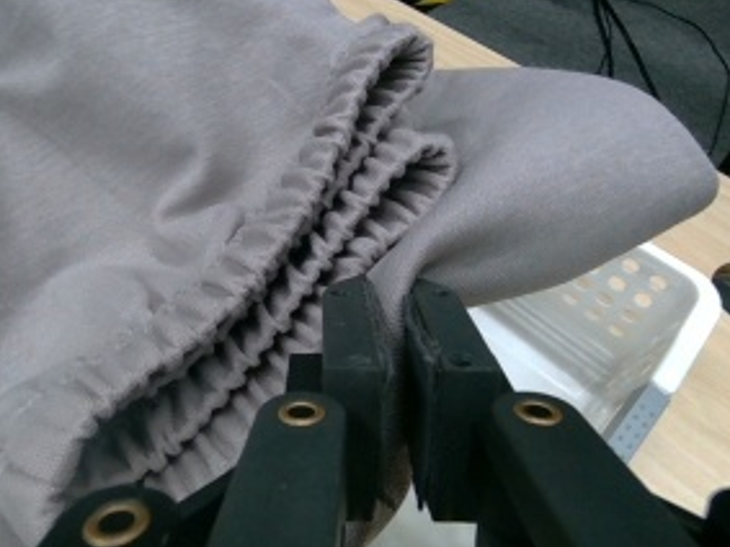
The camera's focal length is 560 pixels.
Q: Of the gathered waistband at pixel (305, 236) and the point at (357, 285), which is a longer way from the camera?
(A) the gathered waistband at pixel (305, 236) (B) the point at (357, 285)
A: A
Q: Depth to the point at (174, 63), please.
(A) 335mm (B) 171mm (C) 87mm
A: B
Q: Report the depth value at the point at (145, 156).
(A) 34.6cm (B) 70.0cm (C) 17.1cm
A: C
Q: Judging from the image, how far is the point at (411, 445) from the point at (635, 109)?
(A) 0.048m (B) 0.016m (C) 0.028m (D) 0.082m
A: D
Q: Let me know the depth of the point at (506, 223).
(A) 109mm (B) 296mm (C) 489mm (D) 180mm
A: A
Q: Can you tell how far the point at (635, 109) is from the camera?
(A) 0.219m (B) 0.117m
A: B
